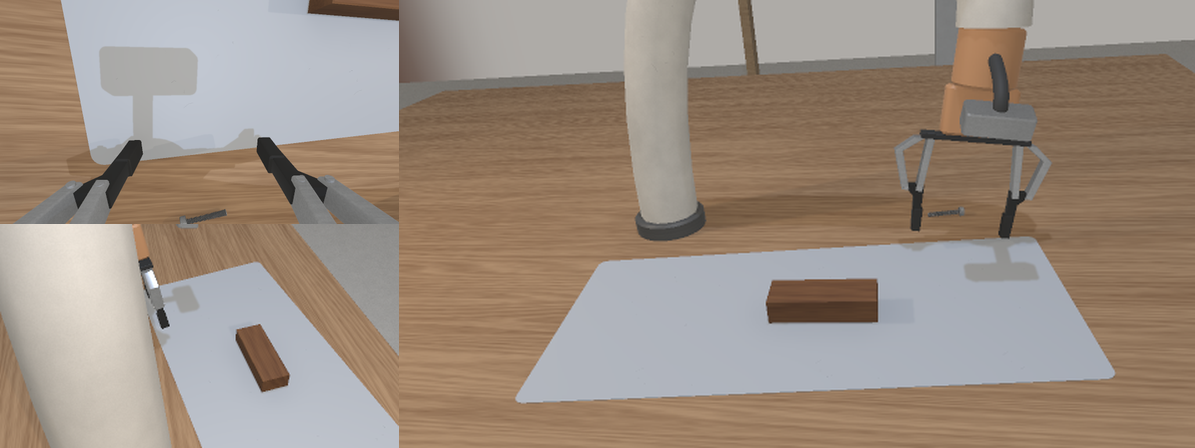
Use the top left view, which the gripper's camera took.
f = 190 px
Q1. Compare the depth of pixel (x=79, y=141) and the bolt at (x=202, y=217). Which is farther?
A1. bolt at (x=202, y=217)

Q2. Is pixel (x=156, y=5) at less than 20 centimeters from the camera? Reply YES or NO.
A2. YES

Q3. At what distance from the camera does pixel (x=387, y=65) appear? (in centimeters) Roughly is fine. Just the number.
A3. 18

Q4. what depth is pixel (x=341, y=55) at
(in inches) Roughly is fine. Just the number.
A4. 7

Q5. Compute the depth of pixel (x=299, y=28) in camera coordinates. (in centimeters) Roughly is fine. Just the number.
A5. 16

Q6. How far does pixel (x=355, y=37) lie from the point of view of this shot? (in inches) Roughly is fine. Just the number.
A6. 7

